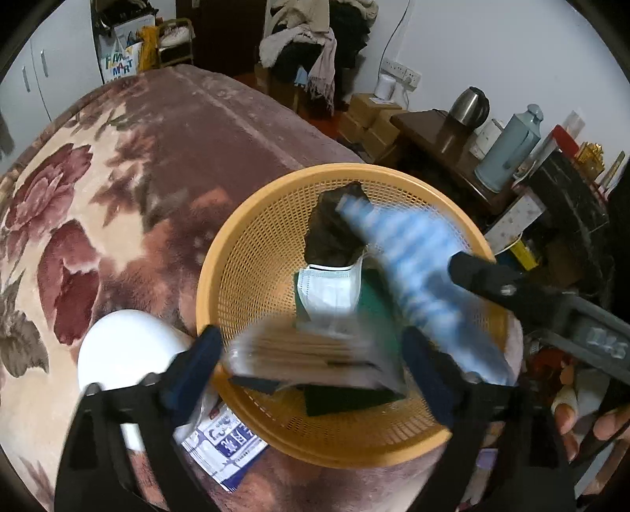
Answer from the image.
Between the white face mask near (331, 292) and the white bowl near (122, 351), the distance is 0.187 metres.
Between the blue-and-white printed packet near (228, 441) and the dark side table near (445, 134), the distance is 1.132 metres.
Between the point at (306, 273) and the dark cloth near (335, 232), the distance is 0.052 metres.
